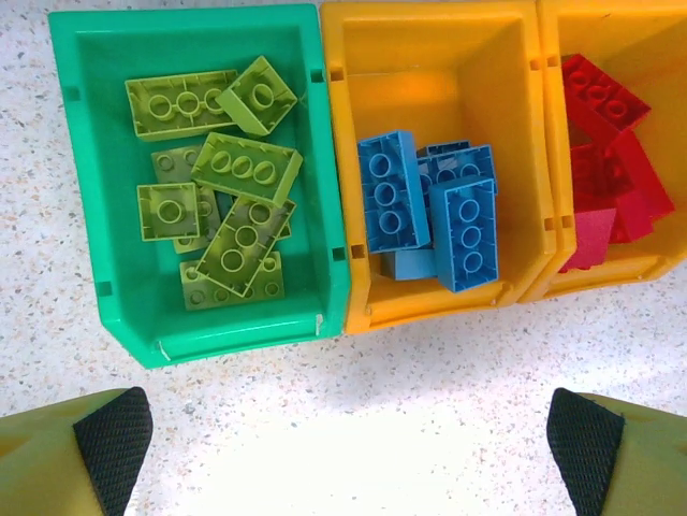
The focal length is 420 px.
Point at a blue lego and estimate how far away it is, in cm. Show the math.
Position in the image: (390, 174)
Opposite edges: (386, 134), (400, 250)
Size in pixels = √((400 - 386)² + (250 - 134)²) = 117 px
Actual size ≈ 6.4 cm
Distance from the camera = focal length × actual size / size in pixels = 420 × 6.4 / 117 = 23.0 cm
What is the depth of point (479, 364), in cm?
32.0
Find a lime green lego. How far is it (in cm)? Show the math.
Position in the image: (259, 99)
Opposite edges: (236, 122), (280, 78)
Size in pixels = √((280 - 236)² + (122 - 78)²) = 62 px
Actual size ≈ 3.6 cm
Distance from the camera = focal length × actual size / size in pixels = 420 × 3.6 / 62 = 24.4 cm
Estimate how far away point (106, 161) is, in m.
0.20
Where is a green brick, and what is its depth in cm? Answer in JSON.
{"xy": [251, 169], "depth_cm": 23.2}
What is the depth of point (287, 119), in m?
0.26
